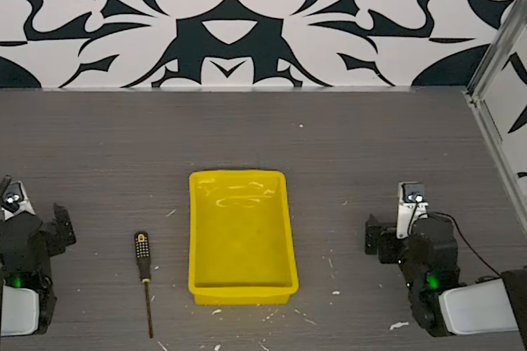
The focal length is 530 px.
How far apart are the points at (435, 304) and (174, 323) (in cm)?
41.3
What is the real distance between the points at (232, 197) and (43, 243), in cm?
40.3
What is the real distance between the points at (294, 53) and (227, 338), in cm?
65.1
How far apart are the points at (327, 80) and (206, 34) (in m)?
0.32
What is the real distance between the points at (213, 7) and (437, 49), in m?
0.52
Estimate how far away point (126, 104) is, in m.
1.26
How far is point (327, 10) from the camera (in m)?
1.12
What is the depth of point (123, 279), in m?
0.96
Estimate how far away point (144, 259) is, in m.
0.94
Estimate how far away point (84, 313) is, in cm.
90.1
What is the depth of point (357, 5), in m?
1.12
